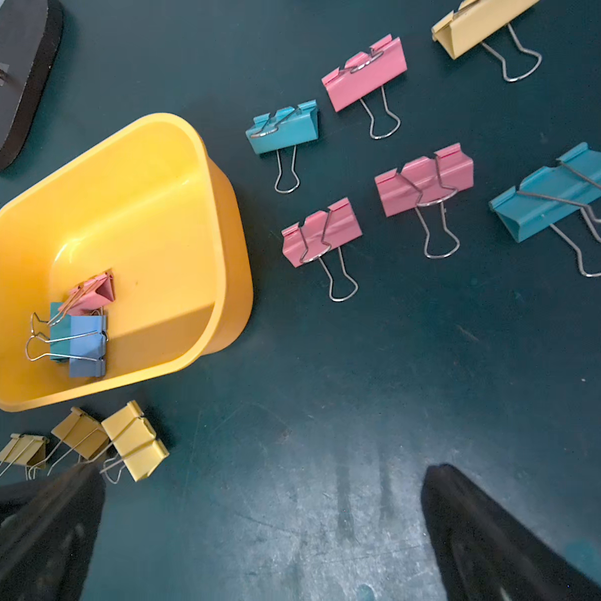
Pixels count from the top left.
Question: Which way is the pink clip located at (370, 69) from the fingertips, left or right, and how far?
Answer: right by 77 millimeters

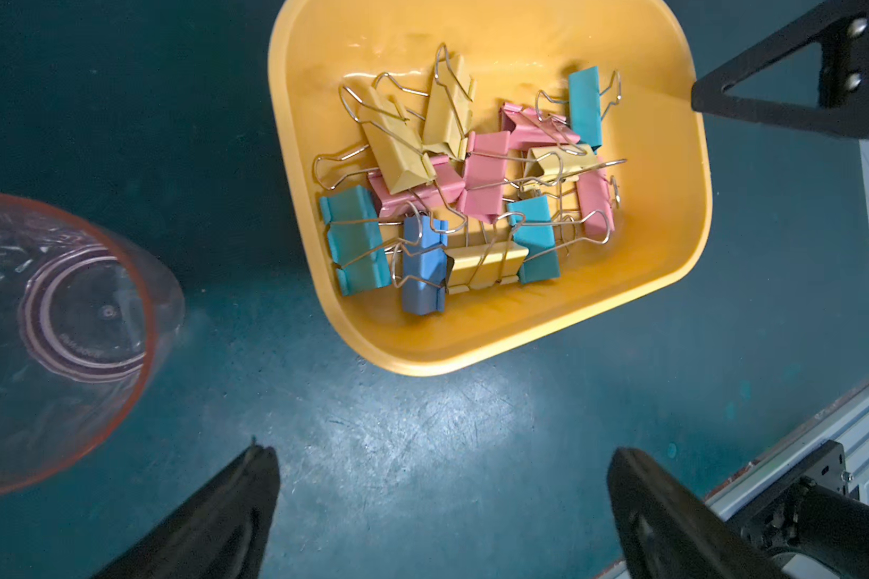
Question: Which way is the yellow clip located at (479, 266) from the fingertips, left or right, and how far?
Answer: right by 21 millimeters

